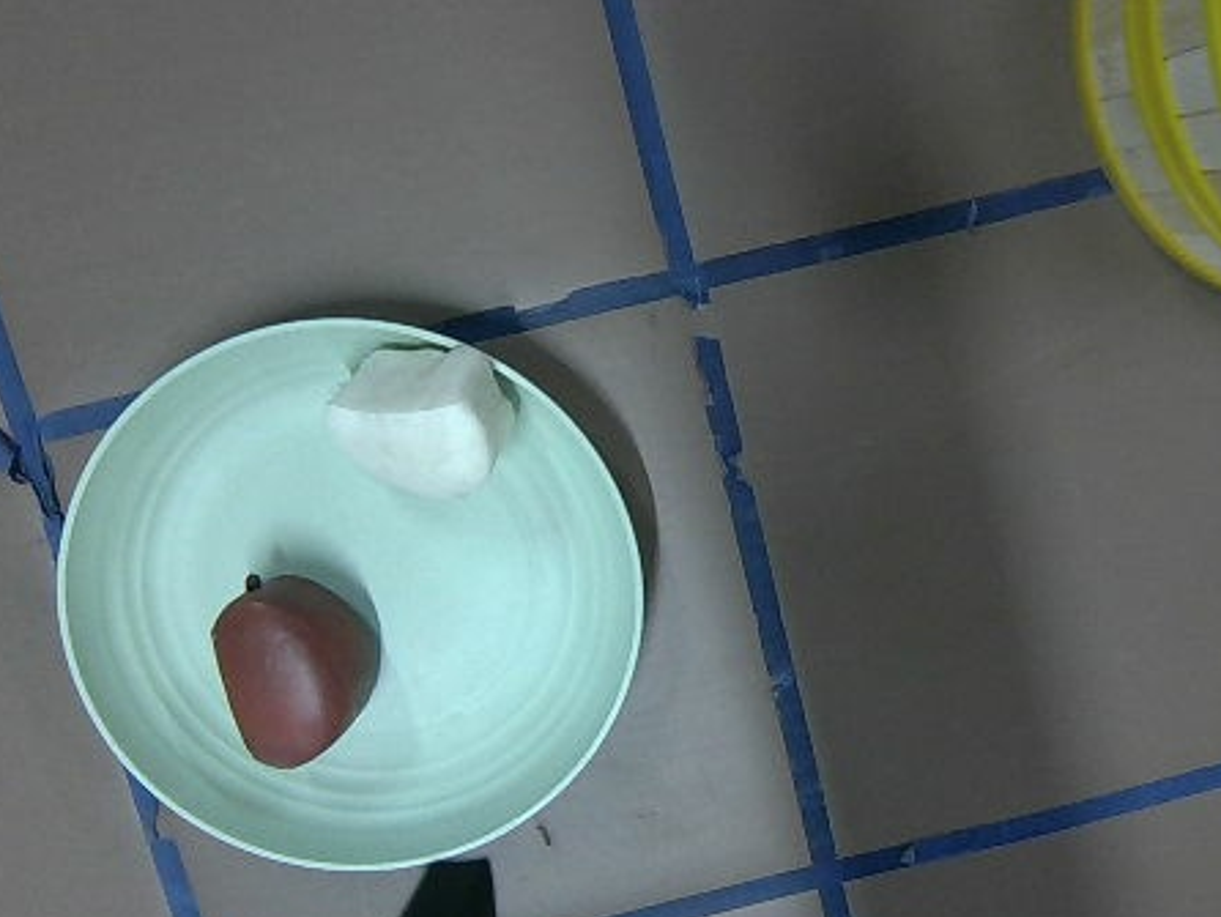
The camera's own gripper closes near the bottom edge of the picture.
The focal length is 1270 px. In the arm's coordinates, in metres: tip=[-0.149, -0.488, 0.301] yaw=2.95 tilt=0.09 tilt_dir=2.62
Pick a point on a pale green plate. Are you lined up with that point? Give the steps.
Pale green plate: at (499, 592)
Spot straight below the gripper: (741, 470)
Gap right in the image: about -0.090 m
Gap up in the image: about -0.042 m
Image right, in the arm's axes = (cos(yaw), sin(yaw)) = (cos(2.95), sin(2.95)) = (-0.982, 0.190)
Image up, in the arm's axes = (-sin(yaw), cos(yaw)) = (-0.190, -0.982)
Move = gap right * image right + gap up * image up = -0.090 * (-0.982, 0.190) + (-0.042) * (-0.190, -0.982) = (0.096, 0.024) m
New position = tip + move = (-0.149, -0.488) + (0.096, 0.024) = (-0.053, -0.464) m
Distance to move = sqrt(0.096^2 + 0.024^2) = 0.099 m
Lined up (within 0.02 m)? 0.099 >= 0.02, so no
